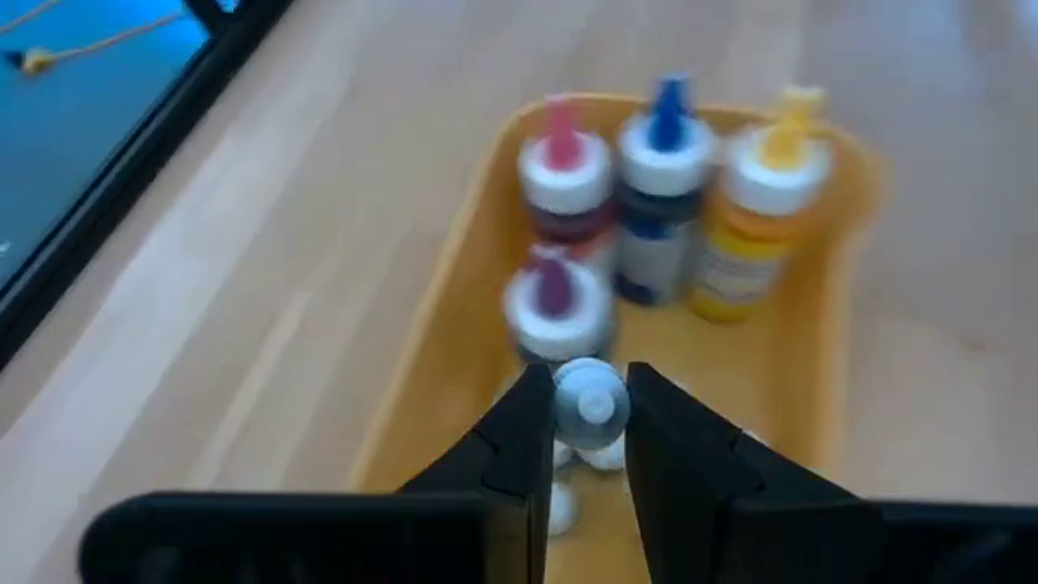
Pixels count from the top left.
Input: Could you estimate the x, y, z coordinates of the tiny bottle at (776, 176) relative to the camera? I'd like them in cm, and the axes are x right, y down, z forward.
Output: [7.9, -3.8, 16.3]
